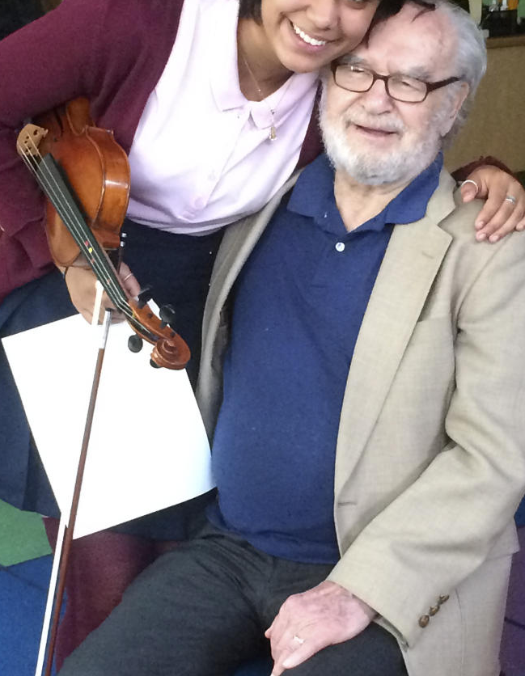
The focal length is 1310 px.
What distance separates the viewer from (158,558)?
188 cm

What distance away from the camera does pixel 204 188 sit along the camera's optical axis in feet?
6.08

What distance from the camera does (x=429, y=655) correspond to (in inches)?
63.8

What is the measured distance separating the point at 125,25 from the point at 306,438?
0.60 meters

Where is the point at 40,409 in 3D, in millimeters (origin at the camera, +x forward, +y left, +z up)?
(1803, 305, -98)

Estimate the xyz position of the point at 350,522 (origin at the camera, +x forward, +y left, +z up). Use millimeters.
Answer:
(1709, -115, -240)

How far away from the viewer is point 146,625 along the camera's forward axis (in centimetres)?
168

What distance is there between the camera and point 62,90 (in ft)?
5.82

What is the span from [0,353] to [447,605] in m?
0.76

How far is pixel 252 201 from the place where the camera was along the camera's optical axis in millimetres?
1889

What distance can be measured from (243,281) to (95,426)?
0.29m

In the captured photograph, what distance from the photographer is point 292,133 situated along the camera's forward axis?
1.93 metres

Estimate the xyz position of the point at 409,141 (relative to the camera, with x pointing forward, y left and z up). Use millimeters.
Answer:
(1804, -203, 272)

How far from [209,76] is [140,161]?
154 mm

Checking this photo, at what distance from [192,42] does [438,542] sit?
0.75 meters

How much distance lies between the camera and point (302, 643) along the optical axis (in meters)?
1.57

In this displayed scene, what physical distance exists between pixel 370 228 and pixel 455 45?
0.92 feet

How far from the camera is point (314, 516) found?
176 centimetres
